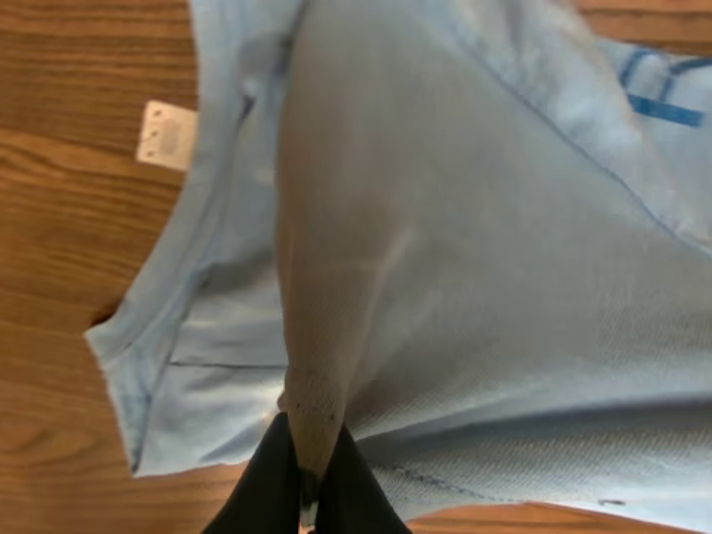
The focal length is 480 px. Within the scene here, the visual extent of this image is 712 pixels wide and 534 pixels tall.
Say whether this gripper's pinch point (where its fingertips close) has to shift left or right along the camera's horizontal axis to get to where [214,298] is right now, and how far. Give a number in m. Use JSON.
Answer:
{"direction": "left", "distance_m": 0.059}

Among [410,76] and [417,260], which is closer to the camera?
[410,76]

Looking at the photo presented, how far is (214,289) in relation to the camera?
0.228m

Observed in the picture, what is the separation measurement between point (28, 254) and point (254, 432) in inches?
5.74

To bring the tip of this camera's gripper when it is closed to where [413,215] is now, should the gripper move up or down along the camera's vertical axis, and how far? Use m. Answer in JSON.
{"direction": "up", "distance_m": 0.056}

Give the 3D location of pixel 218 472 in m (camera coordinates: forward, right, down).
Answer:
(0.267, -0.078, 0.117)

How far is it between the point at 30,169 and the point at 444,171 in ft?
0.601

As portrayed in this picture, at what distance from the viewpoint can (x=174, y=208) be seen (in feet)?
0.701

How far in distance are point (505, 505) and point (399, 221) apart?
0.603 feet

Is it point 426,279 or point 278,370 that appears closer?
point 426,279

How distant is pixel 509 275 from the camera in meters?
0.221

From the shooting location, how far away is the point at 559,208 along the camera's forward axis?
0.705 ft

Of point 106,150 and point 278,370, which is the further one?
point 278,370

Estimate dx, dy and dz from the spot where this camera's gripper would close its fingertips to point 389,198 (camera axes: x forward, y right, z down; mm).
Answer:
(112, 23, -63)

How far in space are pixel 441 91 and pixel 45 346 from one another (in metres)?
0.227

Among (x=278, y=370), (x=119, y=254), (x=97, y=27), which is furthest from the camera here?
(x=278, y=370)

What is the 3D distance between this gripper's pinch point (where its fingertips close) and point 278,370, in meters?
0.155

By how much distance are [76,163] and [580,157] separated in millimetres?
218

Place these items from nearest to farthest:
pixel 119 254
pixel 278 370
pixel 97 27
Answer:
1. pixel 97 27
2. pixel 119 254
3. pixel 278 370

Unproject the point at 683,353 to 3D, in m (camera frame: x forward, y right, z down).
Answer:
(0.236, 0.151, 0.040)

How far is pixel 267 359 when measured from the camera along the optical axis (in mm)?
243

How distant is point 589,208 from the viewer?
216 millimetres

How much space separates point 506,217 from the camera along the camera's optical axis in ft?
0.703

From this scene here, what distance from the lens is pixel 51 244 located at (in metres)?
0.216

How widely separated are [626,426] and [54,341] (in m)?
0.287

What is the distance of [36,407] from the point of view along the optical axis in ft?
0.810

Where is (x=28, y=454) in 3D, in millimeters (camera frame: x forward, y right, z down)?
(258, -187, 108)
